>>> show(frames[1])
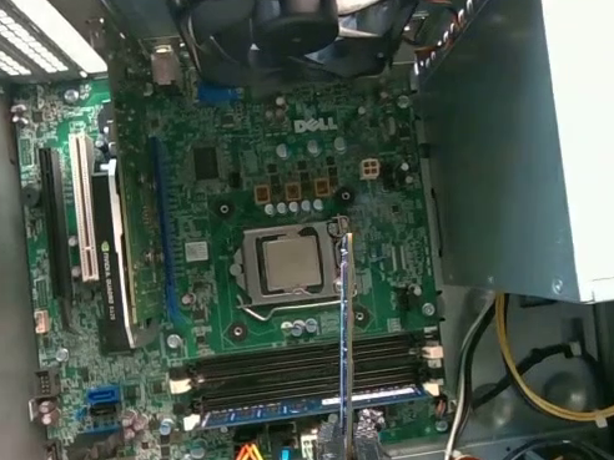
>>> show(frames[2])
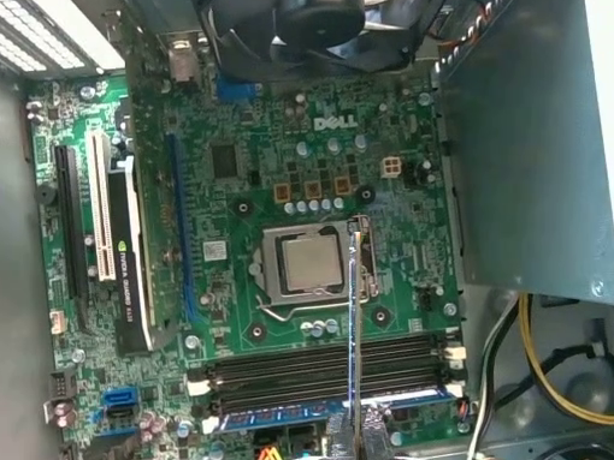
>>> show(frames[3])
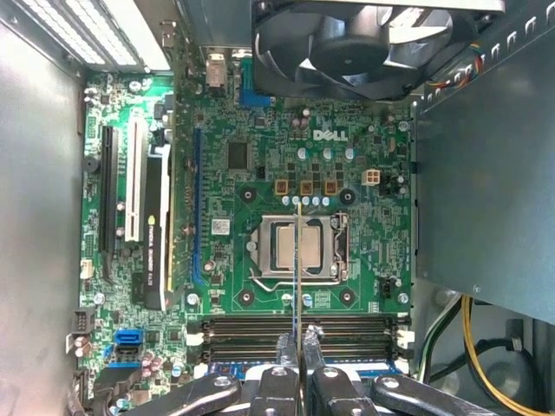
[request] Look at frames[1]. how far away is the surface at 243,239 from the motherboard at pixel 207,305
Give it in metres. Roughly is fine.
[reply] Roughly 0.05 metres.
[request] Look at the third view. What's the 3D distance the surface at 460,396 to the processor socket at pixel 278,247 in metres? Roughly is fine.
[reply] Straight line: 0.19 metres.
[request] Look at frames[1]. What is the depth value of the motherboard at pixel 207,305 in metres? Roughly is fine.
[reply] Approximately 0.30 metres.
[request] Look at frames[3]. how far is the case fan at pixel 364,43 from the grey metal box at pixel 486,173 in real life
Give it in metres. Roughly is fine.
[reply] Close to 0.10 metres.
